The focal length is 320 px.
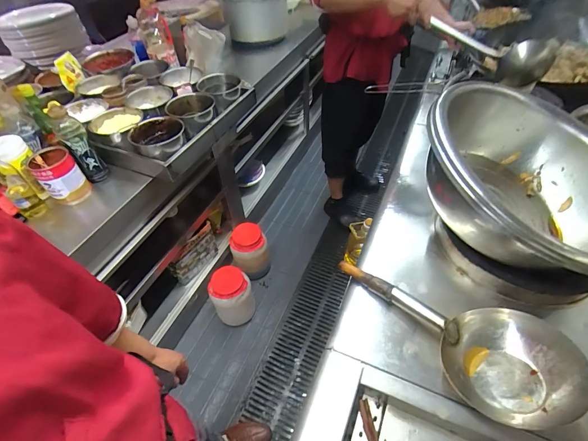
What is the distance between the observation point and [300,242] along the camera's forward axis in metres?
1.93

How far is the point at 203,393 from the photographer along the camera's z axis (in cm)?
131.3

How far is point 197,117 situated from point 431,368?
96.5 cm

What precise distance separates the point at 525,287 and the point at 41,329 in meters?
0.79

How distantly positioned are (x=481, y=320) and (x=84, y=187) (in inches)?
41.71

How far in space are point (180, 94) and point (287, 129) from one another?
1214 mm

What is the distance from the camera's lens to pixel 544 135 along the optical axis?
2.340ft

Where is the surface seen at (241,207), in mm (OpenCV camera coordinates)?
(-274, -66, 1659)

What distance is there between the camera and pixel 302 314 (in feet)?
5.11

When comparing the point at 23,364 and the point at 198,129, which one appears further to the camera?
the point at 198,129

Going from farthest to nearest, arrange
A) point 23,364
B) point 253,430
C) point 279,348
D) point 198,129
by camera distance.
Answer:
point 279,348 → point 253,430 → point 198,129 → point 23,364

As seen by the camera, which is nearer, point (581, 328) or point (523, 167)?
point (581, 328)

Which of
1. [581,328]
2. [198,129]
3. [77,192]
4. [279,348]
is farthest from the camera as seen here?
[279,348]

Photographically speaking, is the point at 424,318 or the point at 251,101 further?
the point at 251,101

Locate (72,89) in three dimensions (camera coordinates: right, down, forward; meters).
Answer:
(-0.851, -0.503, 1.223)

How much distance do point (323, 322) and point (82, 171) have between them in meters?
1.14

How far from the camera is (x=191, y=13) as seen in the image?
7.505 feet

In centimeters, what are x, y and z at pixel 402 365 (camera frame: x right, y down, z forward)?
(20.0, 26.8, 58.9)

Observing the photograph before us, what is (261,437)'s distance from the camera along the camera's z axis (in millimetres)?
1166

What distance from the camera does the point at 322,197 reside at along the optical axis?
2007 mm

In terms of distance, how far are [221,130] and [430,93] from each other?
95.8 centimetres

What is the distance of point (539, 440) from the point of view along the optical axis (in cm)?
51.6

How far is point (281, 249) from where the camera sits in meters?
1.88
